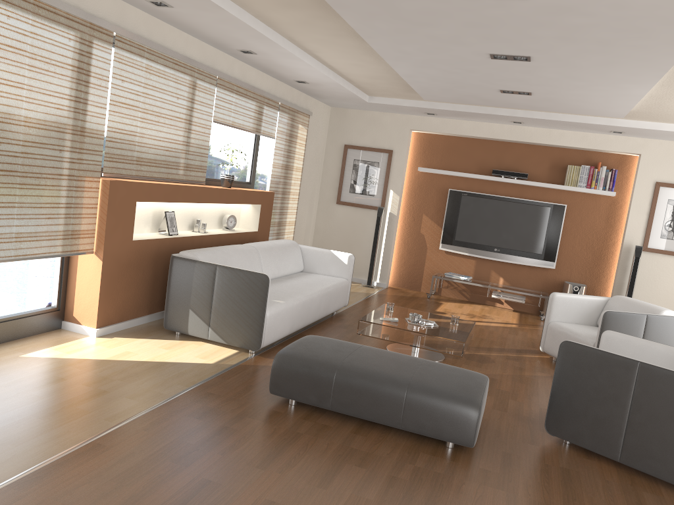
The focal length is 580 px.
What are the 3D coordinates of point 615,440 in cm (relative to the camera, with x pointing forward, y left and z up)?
(339, -162, -110)

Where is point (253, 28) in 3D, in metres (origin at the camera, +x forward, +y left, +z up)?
(4.55, 0.65, 1.75)

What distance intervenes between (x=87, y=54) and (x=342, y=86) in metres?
3.25

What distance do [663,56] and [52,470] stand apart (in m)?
4.19

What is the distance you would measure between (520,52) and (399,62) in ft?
3.91

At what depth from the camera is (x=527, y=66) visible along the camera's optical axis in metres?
4.51

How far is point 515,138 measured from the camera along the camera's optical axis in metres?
7.85

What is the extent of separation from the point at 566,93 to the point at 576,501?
12.2 ft

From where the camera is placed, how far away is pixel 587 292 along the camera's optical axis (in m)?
7.92

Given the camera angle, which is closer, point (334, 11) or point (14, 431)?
point (14, 431)

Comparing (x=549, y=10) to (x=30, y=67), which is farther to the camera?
(x=30, y=67)

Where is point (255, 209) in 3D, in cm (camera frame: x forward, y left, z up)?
(681, 96, 50)

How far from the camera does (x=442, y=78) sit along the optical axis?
5.44 meters

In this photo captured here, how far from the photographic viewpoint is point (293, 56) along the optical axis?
5380mm

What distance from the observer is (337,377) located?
348 centimetres

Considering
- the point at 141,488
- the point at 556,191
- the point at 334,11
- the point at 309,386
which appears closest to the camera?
the point at 141,488

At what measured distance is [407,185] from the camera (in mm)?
8608

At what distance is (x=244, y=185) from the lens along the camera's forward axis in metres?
6.97

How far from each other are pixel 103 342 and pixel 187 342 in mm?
633

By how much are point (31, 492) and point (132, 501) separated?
406mm

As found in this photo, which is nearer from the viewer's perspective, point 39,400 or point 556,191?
point 39,400

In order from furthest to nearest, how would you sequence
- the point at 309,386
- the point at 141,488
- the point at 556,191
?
the point at 556,191 > the point at 309,386 > the point at 141,488

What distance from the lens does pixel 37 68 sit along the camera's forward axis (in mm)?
3659
